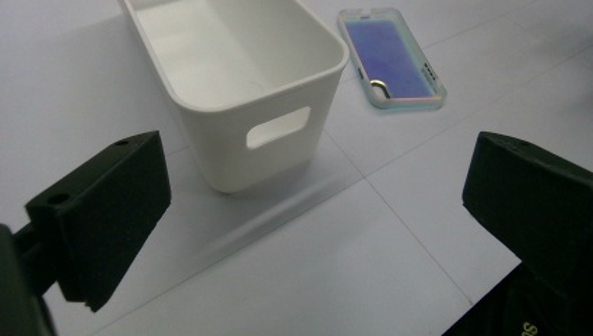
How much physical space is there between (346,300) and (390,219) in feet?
0.214

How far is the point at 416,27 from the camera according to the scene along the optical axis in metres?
0.346

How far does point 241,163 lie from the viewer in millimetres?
179

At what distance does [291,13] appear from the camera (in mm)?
196

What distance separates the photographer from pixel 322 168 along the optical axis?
0.760 feet

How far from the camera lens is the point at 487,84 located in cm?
30.1

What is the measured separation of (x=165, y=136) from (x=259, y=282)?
0.442 ft

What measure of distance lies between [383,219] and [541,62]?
0.281m

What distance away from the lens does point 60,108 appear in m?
0.244

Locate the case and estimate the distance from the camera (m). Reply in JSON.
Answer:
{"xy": [392, 58], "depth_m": 0.312}

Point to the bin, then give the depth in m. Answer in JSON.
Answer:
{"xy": [241, 84], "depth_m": 0.273}

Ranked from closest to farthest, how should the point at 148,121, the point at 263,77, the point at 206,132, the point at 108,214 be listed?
1. the point at 108,214
2. the point at 206,132
3. the point at 148,121
4. the point at 263,77

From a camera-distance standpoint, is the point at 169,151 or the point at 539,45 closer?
the point at 169,151

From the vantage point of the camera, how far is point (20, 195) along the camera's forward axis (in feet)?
0.659

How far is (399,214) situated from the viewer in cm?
21.5

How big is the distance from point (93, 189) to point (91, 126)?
0.711 feet

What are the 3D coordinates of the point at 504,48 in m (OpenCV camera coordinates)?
(0.235, -0.134, 0.337)

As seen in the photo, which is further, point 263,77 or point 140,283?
point 263,77

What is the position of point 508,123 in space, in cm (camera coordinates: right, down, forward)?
(19.4, -4.0, 27.4)
